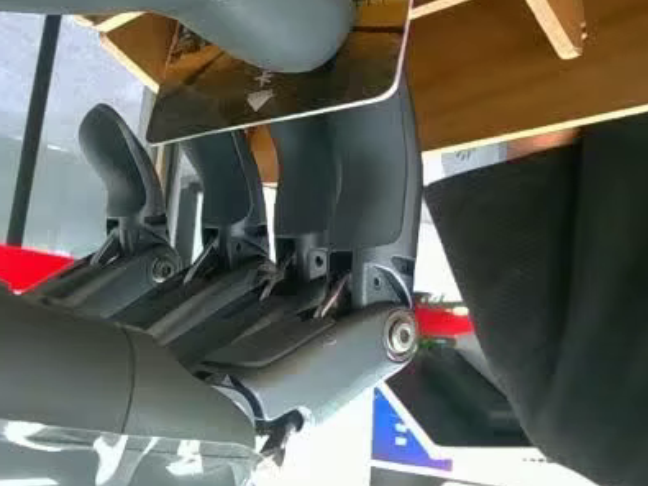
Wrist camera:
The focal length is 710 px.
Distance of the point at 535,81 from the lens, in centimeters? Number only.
14.3
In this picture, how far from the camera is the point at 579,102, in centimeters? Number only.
13.6
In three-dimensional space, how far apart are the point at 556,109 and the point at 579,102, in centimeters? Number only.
0.5
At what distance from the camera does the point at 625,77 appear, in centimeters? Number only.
13.1
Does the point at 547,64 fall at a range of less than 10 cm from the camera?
no
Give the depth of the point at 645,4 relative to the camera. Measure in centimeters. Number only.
13.0
